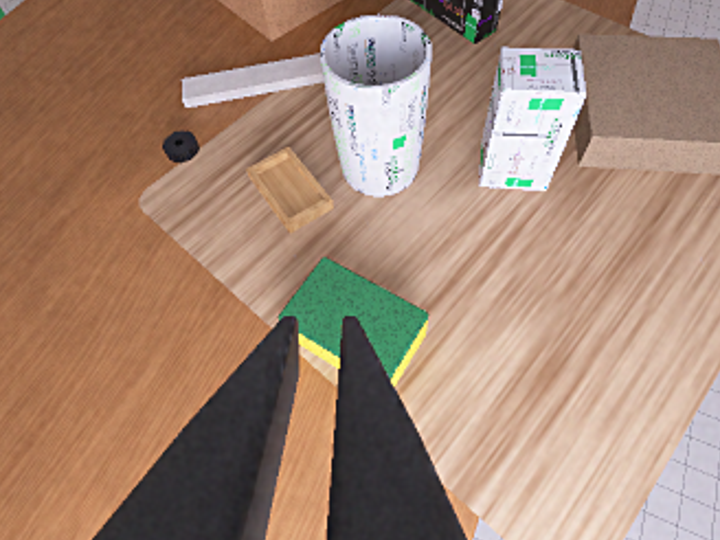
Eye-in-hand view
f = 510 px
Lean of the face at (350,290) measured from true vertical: 90 deg
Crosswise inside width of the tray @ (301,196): 0.033 m
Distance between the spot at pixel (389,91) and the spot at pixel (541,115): 0.109 m
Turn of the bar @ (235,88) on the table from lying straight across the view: 12 deg
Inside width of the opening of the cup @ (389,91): 0.069 m
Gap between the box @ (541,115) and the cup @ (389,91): 0.048 m
